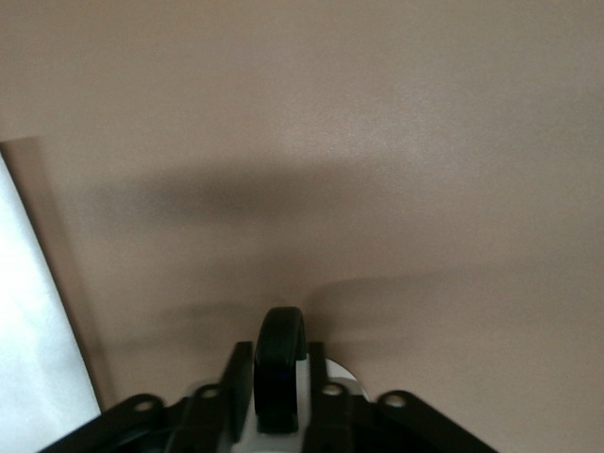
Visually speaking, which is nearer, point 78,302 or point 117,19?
point 117,19

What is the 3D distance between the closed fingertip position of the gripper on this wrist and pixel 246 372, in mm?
21

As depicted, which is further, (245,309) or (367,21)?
(245,309)

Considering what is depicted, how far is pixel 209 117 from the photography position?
0.19m

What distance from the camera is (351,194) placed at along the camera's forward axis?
0.19 m

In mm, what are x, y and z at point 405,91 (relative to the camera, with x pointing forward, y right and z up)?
(182, 51, 69)

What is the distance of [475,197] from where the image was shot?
0.617ft

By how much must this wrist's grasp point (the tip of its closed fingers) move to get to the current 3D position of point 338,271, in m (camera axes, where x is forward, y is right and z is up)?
(0.035, 0.029, 0.036)

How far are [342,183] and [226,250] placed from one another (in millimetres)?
72

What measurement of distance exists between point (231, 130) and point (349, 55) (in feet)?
0.23

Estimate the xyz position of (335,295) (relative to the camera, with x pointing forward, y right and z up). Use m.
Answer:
(0.201, 0.017, -0.037)

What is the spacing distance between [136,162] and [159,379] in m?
0.13

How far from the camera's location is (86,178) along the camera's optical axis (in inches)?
7.81

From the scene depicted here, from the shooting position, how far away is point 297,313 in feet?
0.54

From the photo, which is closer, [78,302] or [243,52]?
[243,52]

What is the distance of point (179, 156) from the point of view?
0.635 feet

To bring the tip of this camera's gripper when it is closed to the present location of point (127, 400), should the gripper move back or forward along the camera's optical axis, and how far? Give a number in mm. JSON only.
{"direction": "back", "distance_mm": 55}

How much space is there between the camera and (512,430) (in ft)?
0.68

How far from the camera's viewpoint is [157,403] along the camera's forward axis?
0.11 m

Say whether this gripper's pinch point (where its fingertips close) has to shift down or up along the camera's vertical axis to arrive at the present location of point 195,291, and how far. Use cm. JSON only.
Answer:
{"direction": "up", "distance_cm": 2.4}

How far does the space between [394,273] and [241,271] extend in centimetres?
8.3

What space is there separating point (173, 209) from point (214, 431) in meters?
0.13

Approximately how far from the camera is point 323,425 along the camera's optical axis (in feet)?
0.31

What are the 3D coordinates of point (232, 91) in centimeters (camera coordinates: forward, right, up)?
(18.7, -3.7, 7.0)

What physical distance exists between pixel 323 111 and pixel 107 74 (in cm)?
11.5
